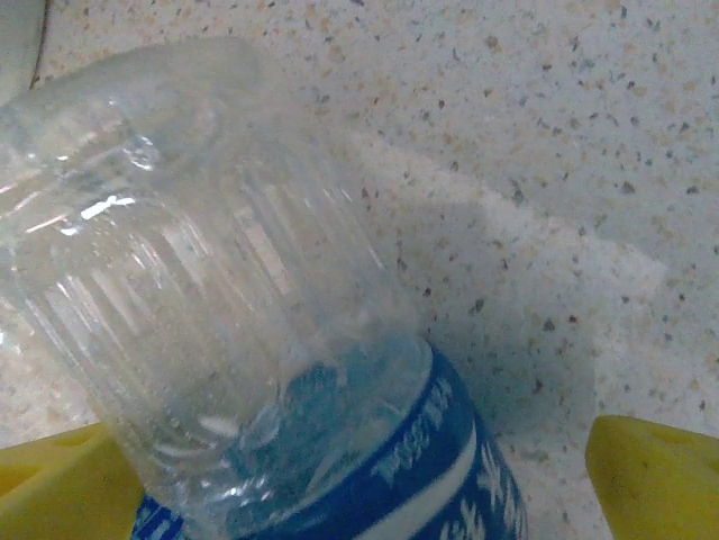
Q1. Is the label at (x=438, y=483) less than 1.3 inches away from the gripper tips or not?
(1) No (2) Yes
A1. 2

